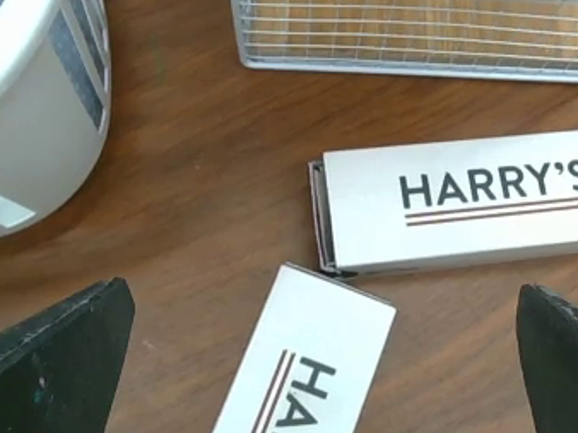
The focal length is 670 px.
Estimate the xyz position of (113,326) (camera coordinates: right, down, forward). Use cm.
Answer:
(-3.6, 2.3, 14.4)

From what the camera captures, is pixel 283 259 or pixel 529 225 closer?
pixel 529 225

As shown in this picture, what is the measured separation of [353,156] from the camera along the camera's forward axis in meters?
0.32

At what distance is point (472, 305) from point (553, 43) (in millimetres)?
160

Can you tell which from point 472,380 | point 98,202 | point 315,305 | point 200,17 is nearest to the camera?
point 315,305

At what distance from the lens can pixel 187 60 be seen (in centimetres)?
36.6

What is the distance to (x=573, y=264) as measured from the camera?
1.110 ft

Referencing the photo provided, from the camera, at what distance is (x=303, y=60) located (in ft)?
1.18

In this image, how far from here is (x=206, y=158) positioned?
353mm

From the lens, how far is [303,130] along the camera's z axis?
0.36 metres

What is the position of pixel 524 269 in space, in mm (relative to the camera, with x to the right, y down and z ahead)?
(122, 28, 338)

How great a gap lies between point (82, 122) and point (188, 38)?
0.326ft

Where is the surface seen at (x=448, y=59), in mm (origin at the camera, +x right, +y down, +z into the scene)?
(90, -89, 365)

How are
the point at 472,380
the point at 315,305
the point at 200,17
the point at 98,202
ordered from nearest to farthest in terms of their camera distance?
the point at 315,305 → the point at 472,380 → the point at 98,202 → the point at 200,17

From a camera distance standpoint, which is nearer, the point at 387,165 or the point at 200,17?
the point at 387,165

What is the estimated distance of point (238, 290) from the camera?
0.34 meters

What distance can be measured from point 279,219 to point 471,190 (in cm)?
9.8

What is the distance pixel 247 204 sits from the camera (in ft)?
1.14

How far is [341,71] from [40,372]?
281mm

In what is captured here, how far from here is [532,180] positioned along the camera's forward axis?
313 mm

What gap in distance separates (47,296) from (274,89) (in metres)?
0.15

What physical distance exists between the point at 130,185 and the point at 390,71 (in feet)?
0.49

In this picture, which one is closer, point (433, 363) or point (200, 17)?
point (433, 363)
